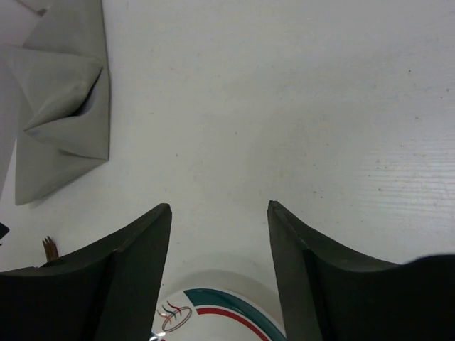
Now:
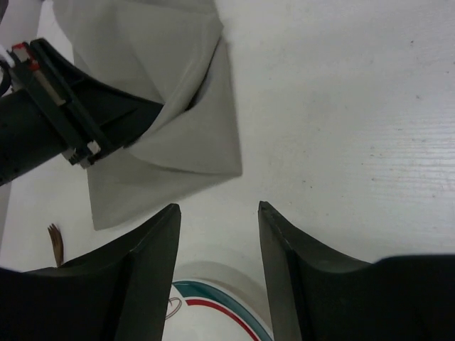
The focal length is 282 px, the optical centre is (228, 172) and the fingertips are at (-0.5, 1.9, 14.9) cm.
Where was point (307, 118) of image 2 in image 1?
[308, 134]
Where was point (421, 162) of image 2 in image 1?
[422, 174]
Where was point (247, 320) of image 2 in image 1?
[261, 326]
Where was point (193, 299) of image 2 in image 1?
[204, 308]
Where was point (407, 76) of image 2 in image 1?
[406, 100]
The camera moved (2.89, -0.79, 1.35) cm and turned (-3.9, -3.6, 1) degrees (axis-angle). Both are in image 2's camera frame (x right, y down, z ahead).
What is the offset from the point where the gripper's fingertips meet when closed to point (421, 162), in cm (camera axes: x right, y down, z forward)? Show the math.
In image 1: (422, 174)
Lens distortion: small
With the camera's turn undone = (422, 174) rotated by (3.9, 3.6, -1) degrees = (450, 151)
Shift in x = 450 − 421 = 29 px
Pixels from centre = 450 − 228 = 222 px
Depth = (focal length × move right − pixels from centre × move ahead) / shift = (282 × 2.89 − 222 × 1.35) / 29 = (814.98 − 299.7) / 29 = 515.28 / 29 = 17.8 cm
Right of the camera = (x − centre x) × depth / focal length = (421 − 228) × 17.8 / 282 = 12.2 cm
Down from the camera = (y − centre y) × depth / focal length = (162 − 172) × 17.8 / 282 = -0.6 cm
From the fingertips = (right, down, depth) − fingertips = (12.2, -0.6, 17.8) − (-0.5, 1.9, 14.9) = (12.7, -2.5, 2.9) cm
Would closing now pinch that exact spot? no
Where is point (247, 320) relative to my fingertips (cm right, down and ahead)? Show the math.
In image 1: (261, 326)
Lens distortion: small
With the camera's turn undone = (261, 326) rotated by (3.9, 3.6, -1) degrees = (280, 303)
Shift in x = 280 − 247 = 33 px
Pixels from centre = 280 − 228 = 52 px
Depth = (focal length × move right − pixels from centre × move ahead) / shift = (282 × 2.89 − 52 × 1.35) / 33 = (814.98 − 70.2) / 33 = 744.78 / 33 = 22.6 cm
Right of the camera = (x − centre x) × depth / focal length = (247 − 228) × 22.6 / 282 = 1.5 cm
Down from the camera = (y − centre y) × depth / focal length = (320 − 172) × 22.6 / 282 = 11.9 cm
From the fingertips = (right, down, depth) − fingertips = (1.5, 11.9, 22.6) − (-0.5, 1.9, 14.9) = (2.0, 10.0, 7.7) cm
Would closing now pinch that exact spot? no
